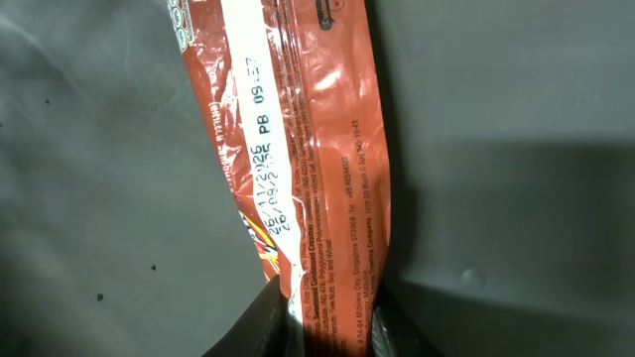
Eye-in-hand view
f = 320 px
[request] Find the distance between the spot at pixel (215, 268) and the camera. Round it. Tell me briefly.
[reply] The spot at pixel (215, 268) appears at a camera distance of 4 inches.
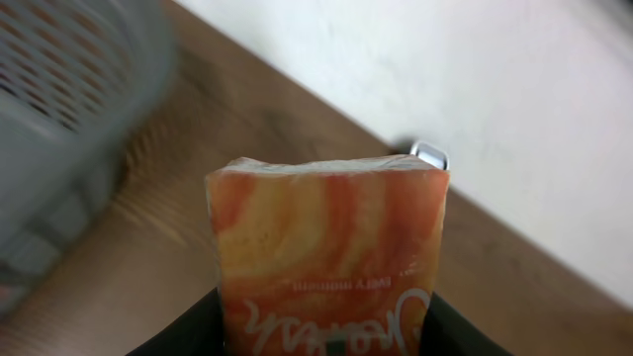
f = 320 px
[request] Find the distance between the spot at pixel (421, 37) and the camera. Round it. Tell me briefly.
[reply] The spot at pixel (421, 37) appears at a camera distance of 18 inches.
